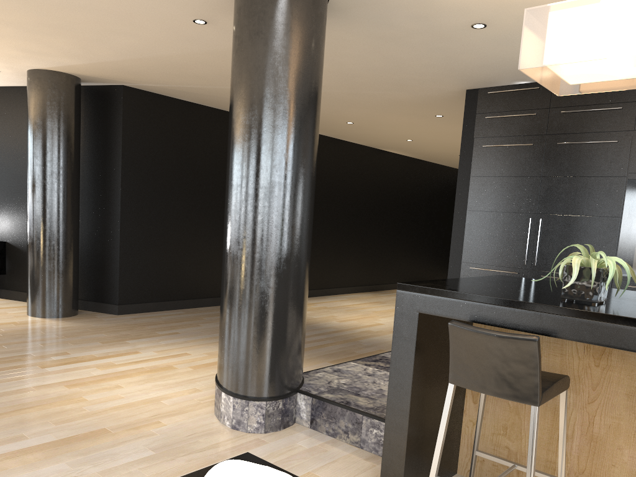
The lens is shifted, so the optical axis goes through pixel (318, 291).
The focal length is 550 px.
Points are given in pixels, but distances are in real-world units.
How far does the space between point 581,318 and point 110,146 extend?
5.98 m

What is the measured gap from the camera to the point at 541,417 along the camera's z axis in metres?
2.70

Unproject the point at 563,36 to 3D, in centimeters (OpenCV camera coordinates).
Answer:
(102, -106, 228)

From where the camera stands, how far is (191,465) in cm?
290

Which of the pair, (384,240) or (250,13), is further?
(384,240)

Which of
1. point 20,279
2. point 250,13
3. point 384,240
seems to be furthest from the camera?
point 384,240

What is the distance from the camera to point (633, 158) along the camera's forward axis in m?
4.59

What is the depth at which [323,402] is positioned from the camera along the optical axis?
11.2 ft

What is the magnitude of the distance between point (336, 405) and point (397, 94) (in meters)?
3.90

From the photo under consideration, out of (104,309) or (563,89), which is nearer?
(563,89)

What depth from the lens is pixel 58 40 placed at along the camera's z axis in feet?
15.9

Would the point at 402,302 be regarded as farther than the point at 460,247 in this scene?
No

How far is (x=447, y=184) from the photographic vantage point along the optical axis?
12545 mm

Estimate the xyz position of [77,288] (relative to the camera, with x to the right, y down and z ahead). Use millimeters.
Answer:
(-2869, -30, 6535)

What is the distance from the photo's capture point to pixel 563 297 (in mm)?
2274

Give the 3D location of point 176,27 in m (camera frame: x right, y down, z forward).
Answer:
(-1.10, -2.05, 4.26)

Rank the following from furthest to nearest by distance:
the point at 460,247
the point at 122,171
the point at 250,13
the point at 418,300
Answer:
1. the point at 122,171
2. the point at 460,247
3. the point at 250,13
4. the point at 418,300

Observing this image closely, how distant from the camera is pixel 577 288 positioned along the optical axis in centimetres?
224

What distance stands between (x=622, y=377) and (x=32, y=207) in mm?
6011

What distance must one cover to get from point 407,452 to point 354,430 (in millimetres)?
762

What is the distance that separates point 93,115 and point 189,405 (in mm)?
4405

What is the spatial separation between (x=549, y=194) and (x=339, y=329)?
2.90 meters

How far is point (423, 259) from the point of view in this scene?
12.2 metres
